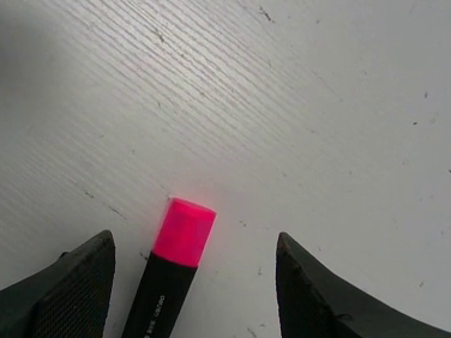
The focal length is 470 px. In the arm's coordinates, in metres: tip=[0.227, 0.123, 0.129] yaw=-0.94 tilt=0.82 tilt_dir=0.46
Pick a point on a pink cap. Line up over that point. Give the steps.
Pink cap: at (184, 233)
Going straight down, the gripper lands at: (167, 204)
Gap right in the picture ≈ 0.009 m
Gap up in the picture ≈ -0.015 m
Picture right, in the arm's axes = (cos(yaw), sin(yaw)) = (cos(-0.94), sin(-0.94)) = (0.590, -0.808)
Picture up, in the arm's axes = (-sin(yaw), cos(yaw)) = (0.808, 0.590)
Move = gap right × picture right + gap up × picture up = 0.009 × (0.590, -0.808) + (-0.015) × (0.808, 0.590) = (-0.007, -0.016) m
Target = tip + move = (0.227, 0.123) + (-0.007, -0.016) = (0.220, 0.107) m
Distance to move = √((-0.007)² + (-0.016)²) = 0.017 m
Lined up before moving (within 0.02 m)? 0.017 < 0.02, so yes
